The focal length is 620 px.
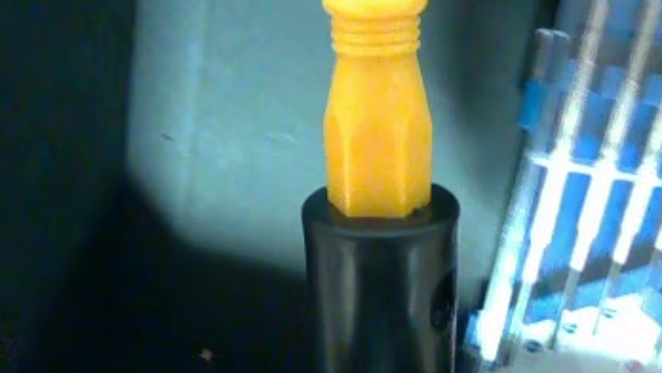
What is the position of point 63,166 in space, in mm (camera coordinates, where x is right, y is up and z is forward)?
(-59, 4, 143)

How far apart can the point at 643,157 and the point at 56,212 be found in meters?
0.144

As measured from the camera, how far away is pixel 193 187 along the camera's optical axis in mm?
179

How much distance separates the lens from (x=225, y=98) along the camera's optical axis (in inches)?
6.69

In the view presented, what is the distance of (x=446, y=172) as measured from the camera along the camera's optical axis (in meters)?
0.166

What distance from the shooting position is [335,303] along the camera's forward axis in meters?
0.073

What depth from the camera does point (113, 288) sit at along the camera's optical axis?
0.601 feet

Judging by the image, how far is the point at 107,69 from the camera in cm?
15.5

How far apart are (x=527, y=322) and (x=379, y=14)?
131 mm

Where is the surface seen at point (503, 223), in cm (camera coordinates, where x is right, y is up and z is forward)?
(4.8, -1.0, 16.7)

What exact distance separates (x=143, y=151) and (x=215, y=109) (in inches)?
0.97

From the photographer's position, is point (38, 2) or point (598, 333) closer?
point (38, 2)

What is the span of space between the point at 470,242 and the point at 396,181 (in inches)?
4.13

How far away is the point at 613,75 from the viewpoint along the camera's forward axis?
0.150 metres

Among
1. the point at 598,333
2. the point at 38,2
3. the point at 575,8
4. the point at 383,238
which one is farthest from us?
the point at 598,333

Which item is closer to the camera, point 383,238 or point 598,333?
point 383,238

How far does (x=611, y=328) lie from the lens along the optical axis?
0.561 feet

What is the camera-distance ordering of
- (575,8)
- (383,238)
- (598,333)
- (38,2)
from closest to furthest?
(383,238), (38,2), (575,8), (598,333)

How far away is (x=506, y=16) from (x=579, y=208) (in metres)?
0.054

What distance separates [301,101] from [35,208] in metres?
0.069

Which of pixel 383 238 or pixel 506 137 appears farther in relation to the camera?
pixel 506 137

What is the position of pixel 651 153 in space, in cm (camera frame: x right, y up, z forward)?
(8.3, 0.9, 15.4)

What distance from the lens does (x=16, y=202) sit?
127 mm
